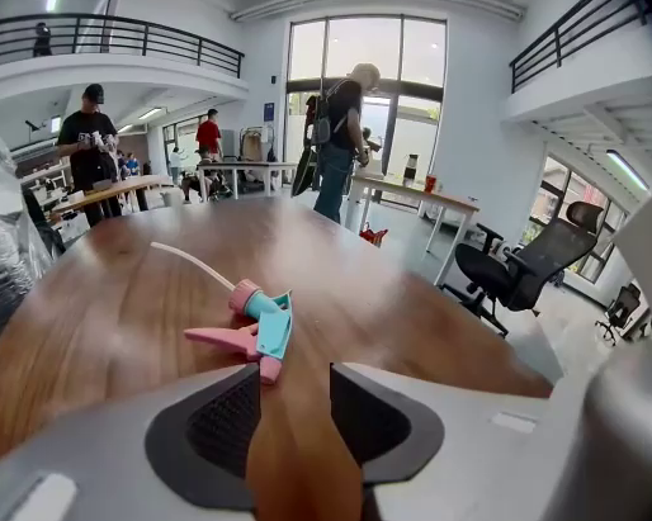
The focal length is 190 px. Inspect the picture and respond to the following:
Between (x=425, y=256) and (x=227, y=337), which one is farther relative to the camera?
(x=425, y=256)

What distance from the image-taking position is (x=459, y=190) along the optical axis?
3232 millimetres

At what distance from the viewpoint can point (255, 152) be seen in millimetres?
3889

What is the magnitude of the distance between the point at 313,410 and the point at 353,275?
0.543ft

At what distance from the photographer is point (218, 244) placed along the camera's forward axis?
10.40 inches

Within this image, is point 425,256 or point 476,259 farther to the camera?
point 425,256

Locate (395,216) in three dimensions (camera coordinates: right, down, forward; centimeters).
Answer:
(123.7, -79.1, 336.2)

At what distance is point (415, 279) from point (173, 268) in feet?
1.05

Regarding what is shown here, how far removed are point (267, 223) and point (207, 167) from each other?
2467 millimetres

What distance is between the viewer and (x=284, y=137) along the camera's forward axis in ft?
12.94

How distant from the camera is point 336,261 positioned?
0.879 ft

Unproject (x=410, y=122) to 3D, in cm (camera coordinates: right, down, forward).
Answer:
(177.2, -278.9, 336.0)

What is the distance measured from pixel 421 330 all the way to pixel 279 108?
4.90m

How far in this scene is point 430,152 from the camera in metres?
3.49

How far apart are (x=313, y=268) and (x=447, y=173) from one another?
4110 millimetres

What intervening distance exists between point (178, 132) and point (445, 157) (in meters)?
6.54

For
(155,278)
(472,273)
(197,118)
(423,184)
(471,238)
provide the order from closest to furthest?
1. (155,278)
2. (472,273)
3. (423,184)
4. (471,238)
5. (197,118)

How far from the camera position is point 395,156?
12.244 ft

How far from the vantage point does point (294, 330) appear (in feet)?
0.50

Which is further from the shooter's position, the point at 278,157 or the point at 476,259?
the point at 278,157

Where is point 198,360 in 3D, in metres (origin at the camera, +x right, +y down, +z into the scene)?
(-0.088, 0.071, 0.106)

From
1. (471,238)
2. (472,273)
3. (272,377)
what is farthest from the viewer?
(471,238)

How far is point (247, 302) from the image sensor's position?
0.473ft
